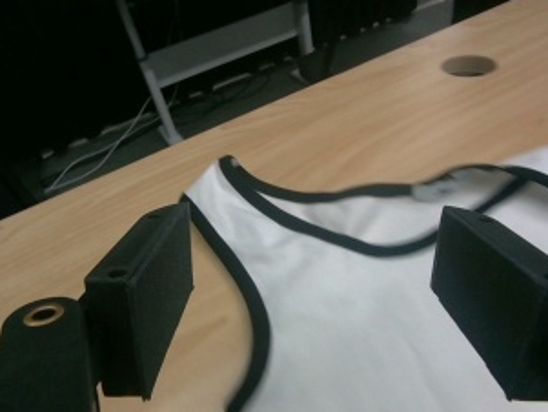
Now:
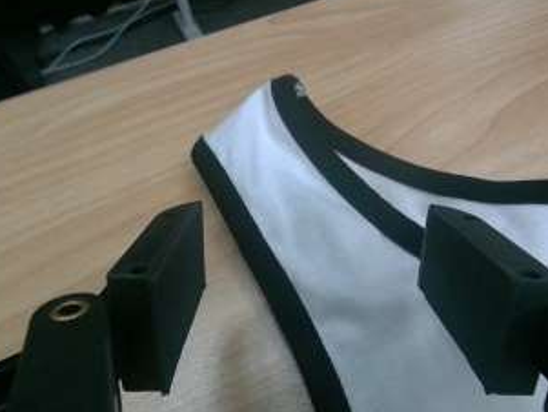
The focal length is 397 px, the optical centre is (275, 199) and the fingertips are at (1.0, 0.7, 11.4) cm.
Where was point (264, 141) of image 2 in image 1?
[218, 192]
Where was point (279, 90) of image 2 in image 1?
[223, 165]
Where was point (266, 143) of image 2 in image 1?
[219, 192]
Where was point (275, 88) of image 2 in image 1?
[221, 164]
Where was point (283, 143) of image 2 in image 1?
[229, 192]
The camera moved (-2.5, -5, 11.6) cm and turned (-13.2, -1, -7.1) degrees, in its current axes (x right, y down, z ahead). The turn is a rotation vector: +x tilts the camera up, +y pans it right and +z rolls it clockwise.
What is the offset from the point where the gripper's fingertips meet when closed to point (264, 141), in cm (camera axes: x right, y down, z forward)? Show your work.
Same point in image 1: (218, 192)
Lens distortion: small
With the camera's turn undone = (218, 192) rotated by (13.2, 1, 7.1) degrees = (230, 92)
Shift in y = 92 - 141 = -49 px
Pixels from centre = 92 - 199 = -107 px
Depth = (focal length · move down - pixels from centre · move ahead) / shift = (397 · (-5) - (-107) · 11.6) / (-49) = (-1985 - (-1241.2)) / (-49) = -743.8 / (-49) = 15.2 cm
Right of the camera = (x - centre x) · depth / focal length = (264 - 275) · 15.2 / 397 = -0.4 cm
Down from the camera = (y - centre y) · depth / focal length = (141 - 199) · 15.2 / 397 = -2.2 cm
From the fingertips = (right, down, depth) - fingertips = (-0.4, -2.2, 15.2) - (1.0, 0.7, 11.4) = (-1.4, -2.9, 3.8) cm
Between the fingers? no
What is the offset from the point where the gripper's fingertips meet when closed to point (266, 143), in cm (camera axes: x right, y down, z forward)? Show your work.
Same point in image 1: (219, 192)
Lens distortion: small
With the camera's turn undone = (219, 192) rotated by (13.2, 1, 7.1) degrees = (231, 92)
Shift in y = 92 - 143 = -51 px
Pixels from centre = 92 - 199 = -107 px
Depth = (focal length · move down - pixels from centre · move ahead) / shift = (397 · (-5) - (-107) · 11.6) / (-51) = (-1985 - (-1241.2)) / (-51) = -743.8 / (-51) = 14.6 cm
Right of the camera = (x - centre x) · depth / focal length = (266 - 275) · 14.6 / 397 = -0.3 cm
Down from the camera = (y - centre y) · depth / focal length = (143 - 199) · 14.6 / 397 = -2.1 cm
From the fingertips = (right, down, depth) - fingertips = (-0.3, -2.1, 14.6) - (1.0, 0.7, 11.4) = (-1.3, -2.8, 3.2) cm
Between the fingers? no
